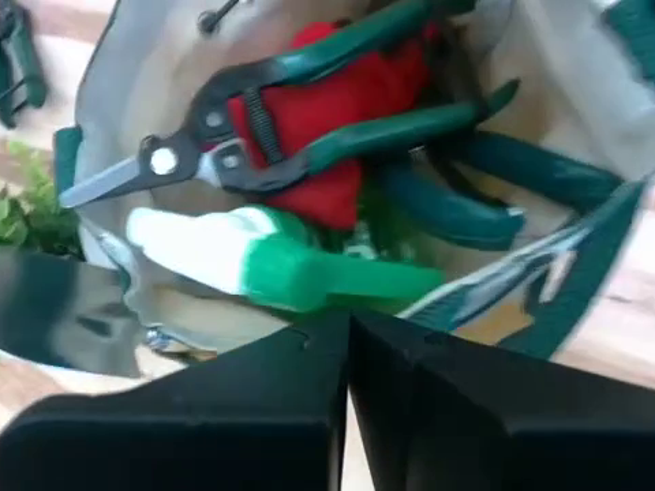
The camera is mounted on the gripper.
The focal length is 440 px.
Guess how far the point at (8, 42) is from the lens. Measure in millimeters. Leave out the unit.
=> 387
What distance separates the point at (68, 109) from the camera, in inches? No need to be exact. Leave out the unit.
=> 14
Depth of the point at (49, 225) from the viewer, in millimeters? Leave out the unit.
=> 228
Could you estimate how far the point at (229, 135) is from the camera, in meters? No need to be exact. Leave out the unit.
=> 0.14
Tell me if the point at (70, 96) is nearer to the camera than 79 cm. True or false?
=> true
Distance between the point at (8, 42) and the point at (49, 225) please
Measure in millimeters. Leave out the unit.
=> 275
